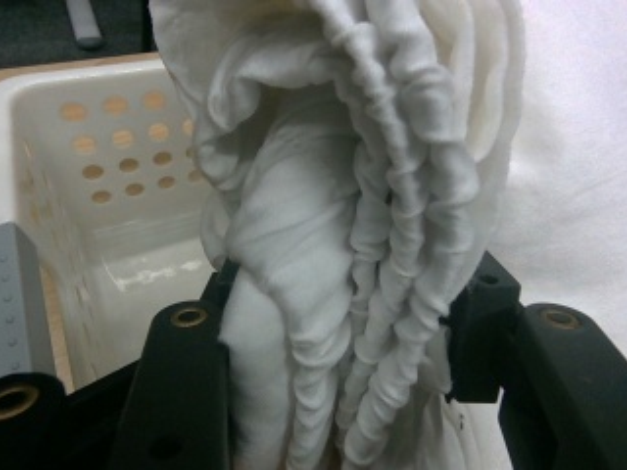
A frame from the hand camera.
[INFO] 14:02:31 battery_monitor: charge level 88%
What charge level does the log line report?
88%
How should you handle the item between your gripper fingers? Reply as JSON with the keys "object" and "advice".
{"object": "bunched white fabric", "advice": "Keep a gentle but firm grip and move slowly so the loose folds don't slip or snag."}
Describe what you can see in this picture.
A dark two-fingered gripper holds a bunched piece of white fabric with gathered edges, with a white perforated plastic basket to the left and more white material to the right.
Straight-line distance, the basket wall at [91, 177] to the cloth at [355, 284]? Tell me briefly.
Approximately 15.5 cm.
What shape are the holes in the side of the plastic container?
The holes are round to oval.
